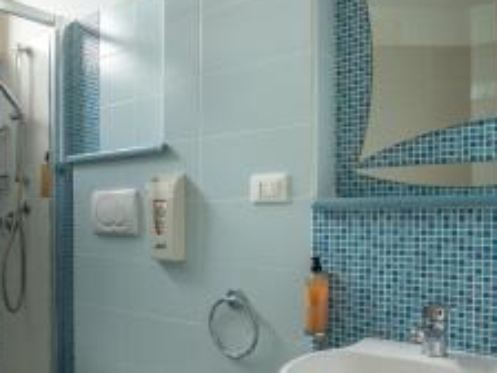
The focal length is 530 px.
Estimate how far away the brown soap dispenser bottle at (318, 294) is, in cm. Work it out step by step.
Edges: (318, 256), (318, 342)
Physical size ≈ 24.0 cm
Apparent size = 342 − 256 = 86 px
Depth = focal length × physical size ÷ apparent size = 530 × 24.0 ÷ 86 = 147.9 cm
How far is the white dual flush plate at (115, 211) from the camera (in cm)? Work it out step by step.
Edges: (90, 211), (141, 211)
Physical size ≈ 19.7 cm
Apparent size = 141 − 90 = 51 px
Depth = focal length × physical size ÷ apparent size = 530 × 19.7 ÷ 51 = 204.7 cm
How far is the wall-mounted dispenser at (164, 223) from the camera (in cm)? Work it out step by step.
Edges: (166, 174), (166, 261)
Physical size ≈ 30.7 cm
Apparent size = 261 − 174 = 87 px
Depth = focal length × physical size ÷ apparent size = 530 × 30.7 ÷ 87 = 187.0 cm
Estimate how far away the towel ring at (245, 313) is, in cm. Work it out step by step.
Edges: (234, 289), (234, 361)
Physical size ≈ 22.7 cm
Apparent size = 361 − 289 = 72 px
Depth = focal length × physical size ÷ apparent size = 530 × 22.7 ÷ 72 = 167.1 cm
